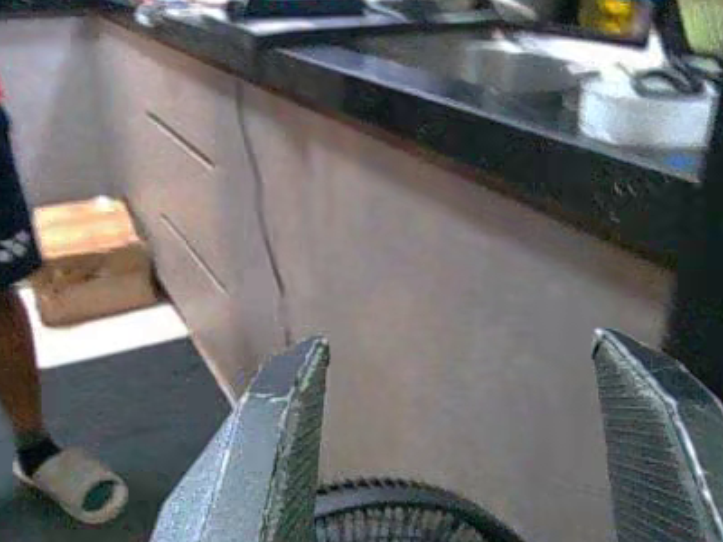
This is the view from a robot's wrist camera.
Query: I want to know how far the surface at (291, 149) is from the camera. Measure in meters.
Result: 0.883
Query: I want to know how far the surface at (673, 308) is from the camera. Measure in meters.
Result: 0.365
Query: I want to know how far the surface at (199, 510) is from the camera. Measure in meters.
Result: 0.074
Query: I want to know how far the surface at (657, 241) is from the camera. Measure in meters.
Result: 0.400
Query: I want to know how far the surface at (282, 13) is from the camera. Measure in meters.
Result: 0.940
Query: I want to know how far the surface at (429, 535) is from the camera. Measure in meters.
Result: 0.503
